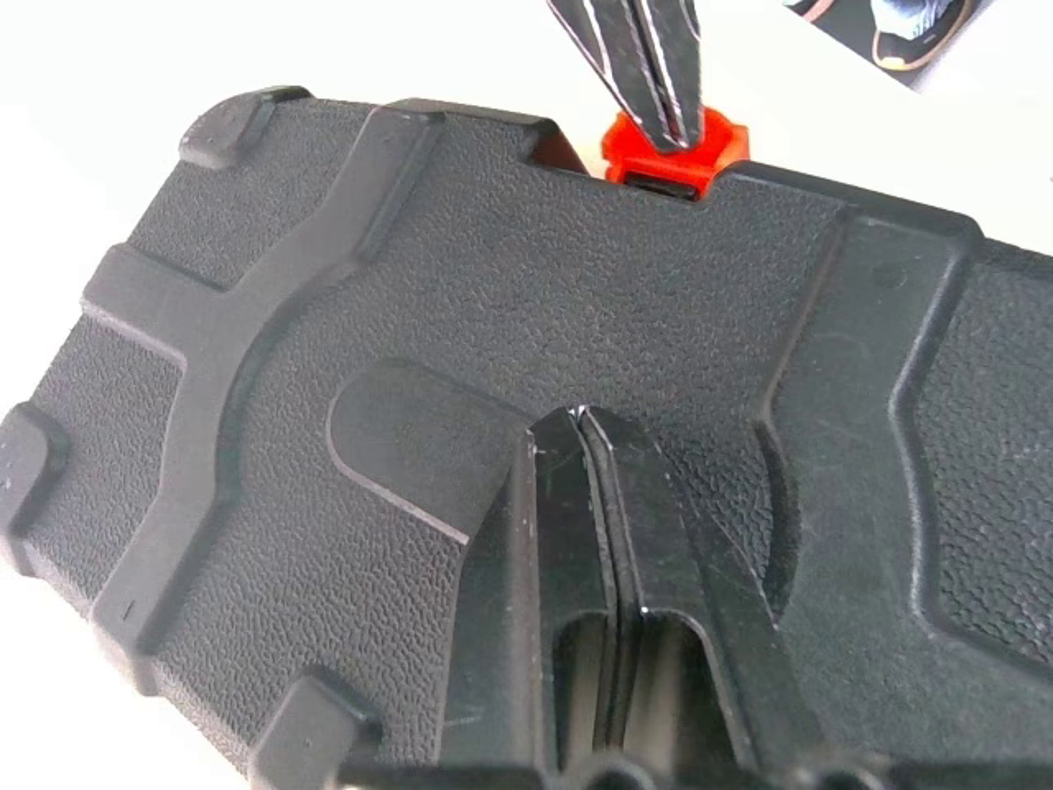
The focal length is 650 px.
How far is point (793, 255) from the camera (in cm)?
10.8
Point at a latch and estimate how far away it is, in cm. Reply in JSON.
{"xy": [667, 157], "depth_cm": 12.2}
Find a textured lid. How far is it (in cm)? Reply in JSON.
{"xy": [331, 329], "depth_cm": 13.6}
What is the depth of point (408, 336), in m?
0.128
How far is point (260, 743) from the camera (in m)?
0.114
